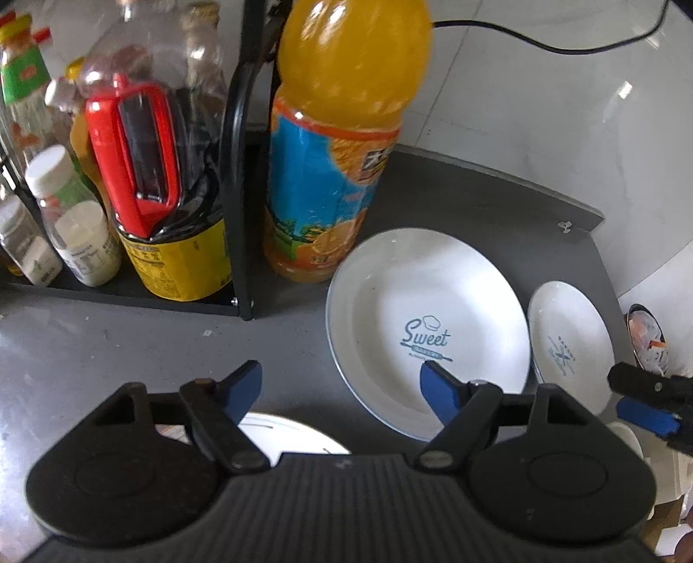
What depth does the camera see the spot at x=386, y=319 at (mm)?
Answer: 298 mm.
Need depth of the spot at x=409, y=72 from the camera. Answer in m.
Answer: 0.134 m.
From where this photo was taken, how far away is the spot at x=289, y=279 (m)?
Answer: 0.301 m.
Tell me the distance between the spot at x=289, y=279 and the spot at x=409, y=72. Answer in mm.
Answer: 213 mm.
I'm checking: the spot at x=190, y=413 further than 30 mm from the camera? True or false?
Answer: True.
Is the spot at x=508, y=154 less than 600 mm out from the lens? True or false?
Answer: True.
